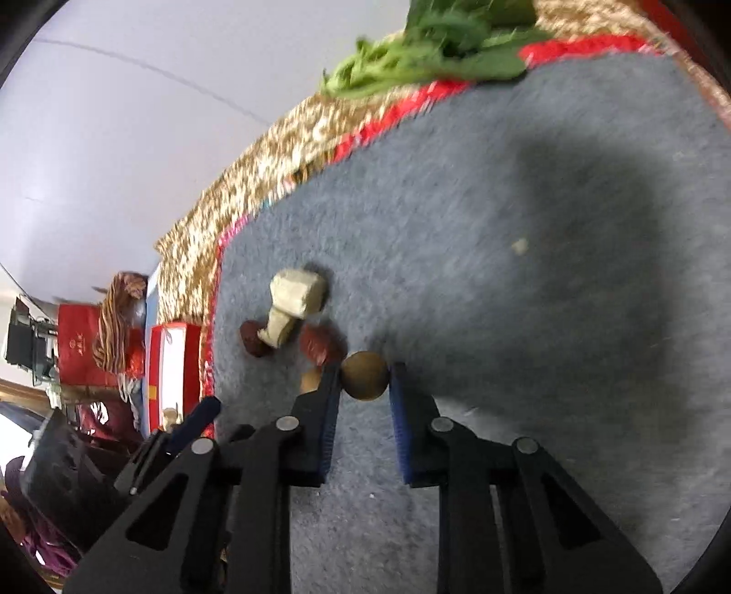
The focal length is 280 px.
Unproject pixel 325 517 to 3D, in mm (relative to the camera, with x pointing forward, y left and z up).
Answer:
(131, 22, -129)

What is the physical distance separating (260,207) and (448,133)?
16.8cm

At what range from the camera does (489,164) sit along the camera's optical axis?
4.16 inches

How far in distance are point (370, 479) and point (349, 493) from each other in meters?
0.017

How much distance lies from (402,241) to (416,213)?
0.052ft

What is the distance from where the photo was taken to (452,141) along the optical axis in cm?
11.6

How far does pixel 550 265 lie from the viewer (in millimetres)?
91

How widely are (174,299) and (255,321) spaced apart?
0.311 meters

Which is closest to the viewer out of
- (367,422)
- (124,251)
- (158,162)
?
(367,422)

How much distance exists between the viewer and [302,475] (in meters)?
0.062

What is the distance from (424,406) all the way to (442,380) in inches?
1.22

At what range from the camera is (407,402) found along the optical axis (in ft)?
0.293

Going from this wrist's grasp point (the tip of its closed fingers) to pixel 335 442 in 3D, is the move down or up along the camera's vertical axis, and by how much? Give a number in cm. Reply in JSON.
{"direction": "down", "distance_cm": 4.2}

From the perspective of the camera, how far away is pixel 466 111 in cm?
11.0

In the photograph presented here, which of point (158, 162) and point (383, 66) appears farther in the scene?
point (158, 162)

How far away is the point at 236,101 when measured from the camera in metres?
0.230

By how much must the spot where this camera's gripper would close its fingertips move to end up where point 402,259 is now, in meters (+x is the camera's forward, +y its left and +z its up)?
(0.005, -0.018, 0.057)

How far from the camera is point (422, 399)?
0.299 ft

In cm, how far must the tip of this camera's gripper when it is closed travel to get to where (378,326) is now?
2.7

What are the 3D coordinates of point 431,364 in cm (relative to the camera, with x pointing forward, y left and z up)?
(11.9, -3.0, -2.8)

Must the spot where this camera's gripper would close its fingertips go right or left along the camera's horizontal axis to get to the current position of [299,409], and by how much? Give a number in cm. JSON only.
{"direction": "left", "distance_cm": 2.2}

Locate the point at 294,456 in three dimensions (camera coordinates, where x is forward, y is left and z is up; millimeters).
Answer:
(67, 18, -42)

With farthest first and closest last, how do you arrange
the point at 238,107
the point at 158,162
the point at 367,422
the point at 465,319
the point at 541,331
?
the point at 158,162
the point at 238,107
the point at 367,422
the point at 465,319
the point at 541,331

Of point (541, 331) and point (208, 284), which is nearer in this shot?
point (541, 331)

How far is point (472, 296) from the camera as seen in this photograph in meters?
0.111

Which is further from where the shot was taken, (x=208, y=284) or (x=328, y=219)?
(x=208, y=284)

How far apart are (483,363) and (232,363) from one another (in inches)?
7.75
